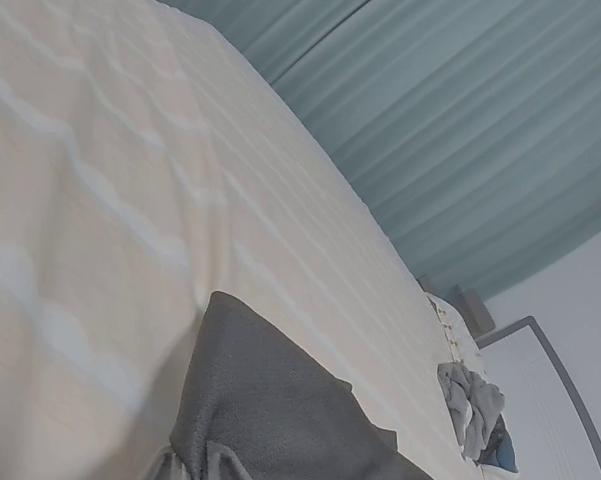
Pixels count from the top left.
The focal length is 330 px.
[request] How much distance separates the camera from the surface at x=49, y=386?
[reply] 72 mm
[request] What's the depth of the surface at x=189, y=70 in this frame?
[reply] 409 mm
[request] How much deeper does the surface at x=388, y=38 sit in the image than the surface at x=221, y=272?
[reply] 1162 mm
